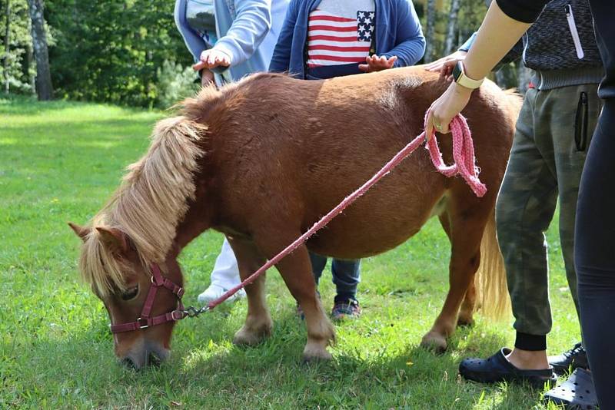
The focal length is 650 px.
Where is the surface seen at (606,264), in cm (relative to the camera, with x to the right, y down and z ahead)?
(87, 17, 191)

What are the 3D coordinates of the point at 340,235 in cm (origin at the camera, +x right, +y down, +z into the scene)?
(18, 17, 360)

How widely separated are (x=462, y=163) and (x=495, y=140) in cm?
93

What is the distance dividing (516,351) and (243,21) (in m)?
2.52

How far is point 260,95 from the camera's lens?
3.47m

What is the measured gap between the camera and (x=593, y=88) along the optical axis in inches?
106

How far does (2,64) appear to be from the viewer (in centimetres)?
3014

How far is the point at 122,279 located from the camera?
3080 mm

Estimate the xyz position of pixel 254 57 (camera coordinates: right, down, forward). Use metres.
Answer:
(-0.38, -1.05, 4.68)

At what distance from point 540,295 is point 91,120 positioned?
1647cm

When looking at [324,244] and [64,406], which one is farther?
[324,244]

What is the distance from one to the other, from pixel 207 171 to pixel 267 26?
4.49 feet

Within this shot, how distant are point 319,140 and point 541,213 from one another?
45.6 inches

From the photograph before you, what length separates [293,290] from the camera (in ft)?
11.6

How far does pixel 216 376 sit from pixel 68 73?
29.2 metres

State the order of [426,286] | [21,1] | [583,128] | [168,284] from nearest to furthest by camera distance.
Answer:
1. [583,128]
2. [168,284]
3. [426,286]
4. [21,1]

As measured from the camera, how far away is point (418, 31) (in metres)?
4.33

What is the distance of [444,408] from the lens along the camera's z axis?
295cm

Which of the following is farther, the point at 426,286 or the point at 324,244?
the point at 426,286

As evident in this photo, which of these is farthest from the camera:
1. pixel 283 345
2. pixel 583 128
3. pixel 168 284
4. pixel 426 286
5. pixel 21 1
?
pixel 21 1

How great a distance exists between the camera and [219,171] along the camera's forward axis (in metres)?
3.36

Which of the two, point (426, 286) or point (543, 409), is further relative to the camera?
point (426, 286)

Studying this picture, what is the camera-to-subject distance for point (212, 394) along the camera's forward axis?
3104mm
